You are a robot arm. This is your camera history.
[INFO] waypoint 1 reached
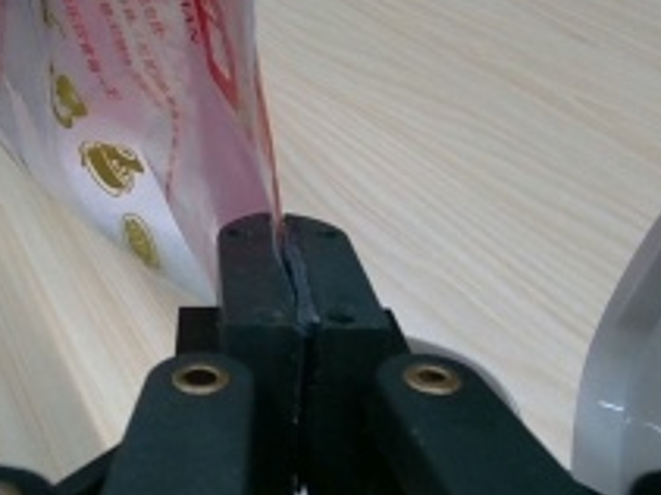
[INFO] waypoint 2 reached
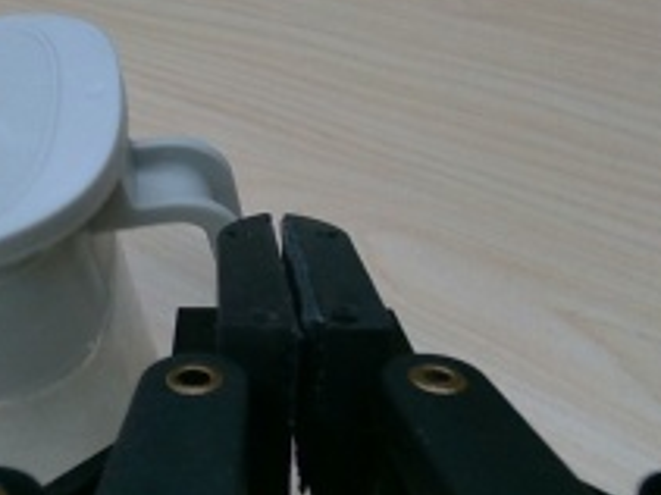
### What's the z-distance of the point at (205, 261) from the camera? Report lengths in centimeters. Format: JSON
{"answer_cm": 24.6}

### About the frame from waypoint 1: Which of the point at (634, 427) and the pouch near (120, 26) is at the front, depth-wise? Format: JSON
{"answer": "pouch near (120, 26)"}

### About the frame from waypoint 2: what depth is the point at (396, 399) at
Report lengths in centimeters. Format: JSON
{"answer_cm": 7.1}

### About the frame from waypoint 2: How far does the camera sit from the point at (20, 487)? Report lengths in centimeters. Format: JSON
{"answer_cm": 5.7}

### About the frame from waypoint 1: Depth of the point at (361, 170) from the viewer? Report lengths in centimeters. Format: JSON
{"answer_cm": 38.1}

